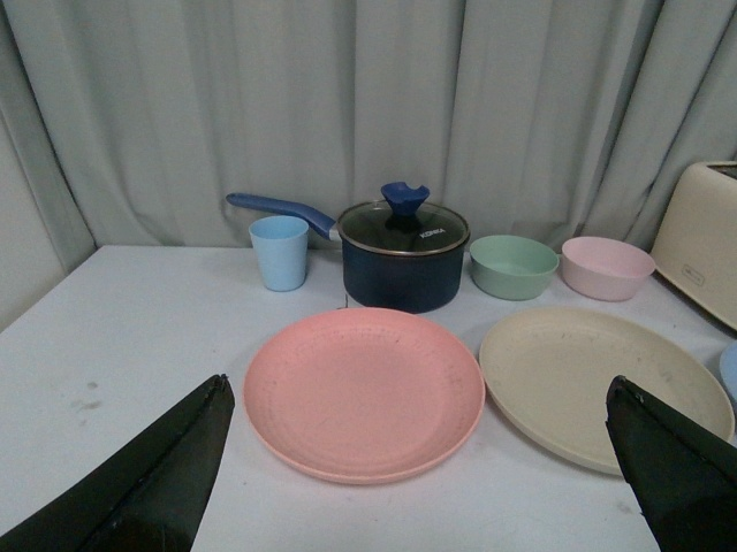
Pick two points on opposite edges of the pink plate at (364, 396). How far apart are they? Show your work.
Real size ≈ 22.0 cm
Edge pixels: (243, 395), (484, 395)
Apparent size = 484 - 243 = 241 px
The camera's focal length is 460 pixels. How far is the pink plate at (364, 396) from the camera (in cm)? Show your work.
Depth = focal length × real size / apparent size = 460 × 22.0 / 241 = 42.0 cm
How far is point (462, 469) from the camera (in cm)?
38.4
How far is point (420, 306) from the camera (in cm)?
57.7
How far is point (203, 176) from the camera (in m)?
0.64
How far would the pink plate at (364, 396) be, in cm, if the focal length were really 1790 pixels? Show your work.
Depth = focal length × real size / apparent size = 1790 × 22.0 / 241 = 163.4 cm
